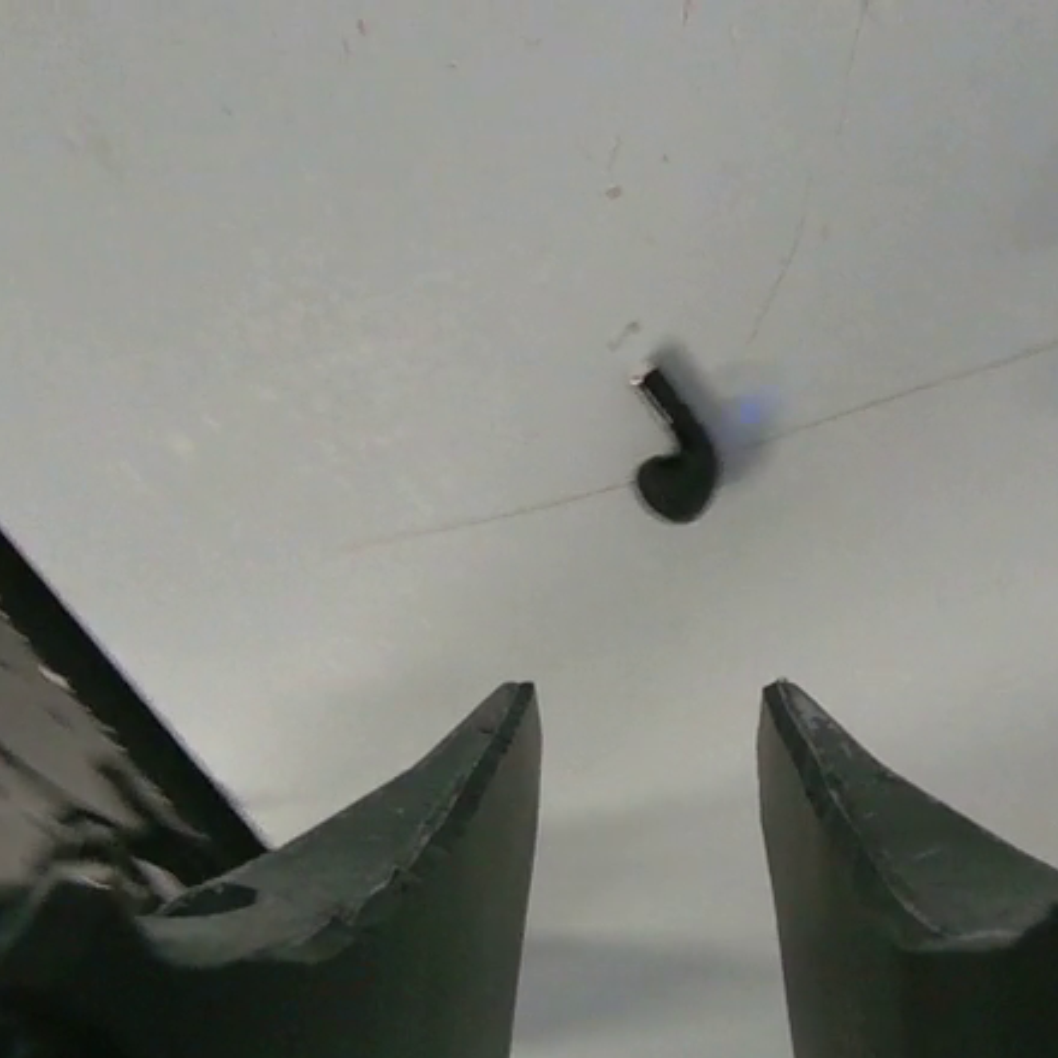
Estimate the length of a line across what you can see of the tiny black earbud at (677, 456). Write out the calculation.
Actual size ≈ 2.7 cm
Endpoints: (676, 523), (680, 388)
Size in pixels = √((680 - 676)² + (523 - 388)²) = 135 px
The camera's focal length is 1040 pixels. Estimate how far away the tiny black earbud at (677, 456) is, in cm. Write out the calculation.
Depth = focal length · actual size / size in pixels = 1040 · 2.7 / 135 = 20.8 cm
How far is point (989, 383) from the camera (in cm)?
18.6
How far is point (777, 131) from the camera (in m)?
0.169
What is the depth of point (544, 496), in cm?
22.4
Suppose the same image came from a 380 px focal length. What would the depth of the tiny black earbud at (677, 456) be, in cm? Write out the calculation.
Depth = focal length · actual size / size in pixels = 380 · 2.7 / 135 = 7.6 cm
